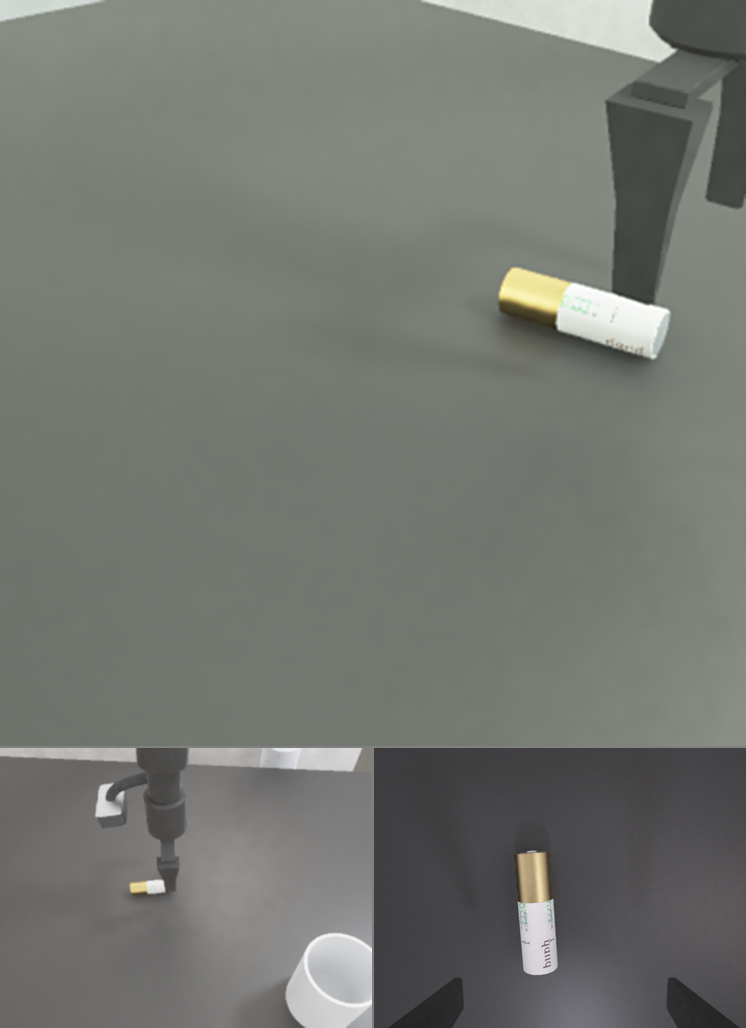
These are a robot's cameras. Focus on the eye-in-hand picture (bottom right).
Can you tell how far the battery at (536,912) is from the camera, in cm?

That's 14.5 cm.

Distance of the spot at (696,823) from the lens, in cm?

Depth: 15.9 cm.

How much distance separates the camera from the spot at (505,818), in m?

It's 0.158 m away.

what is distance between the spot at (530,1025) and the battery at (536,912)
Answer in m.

approx 0.086 m

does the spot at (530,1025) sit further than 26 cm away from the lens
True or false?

false

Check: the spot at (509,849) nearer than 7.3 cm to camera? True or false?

false

